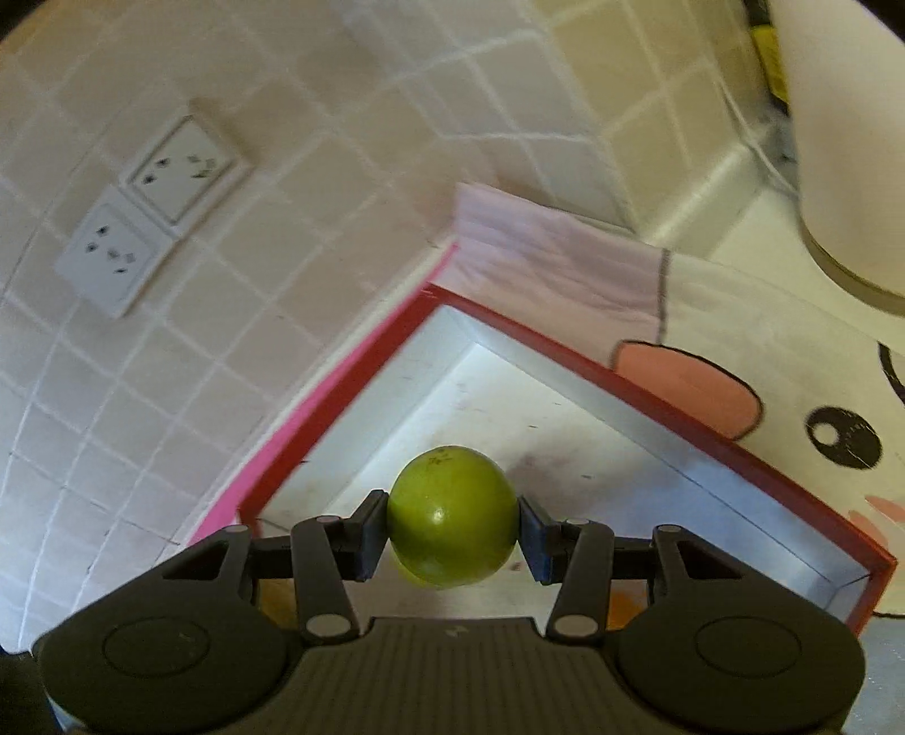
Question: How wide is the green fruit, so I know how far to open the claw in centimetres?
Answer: 4.1 cm

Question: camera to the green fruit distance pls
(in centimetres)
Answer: 12.3 cm

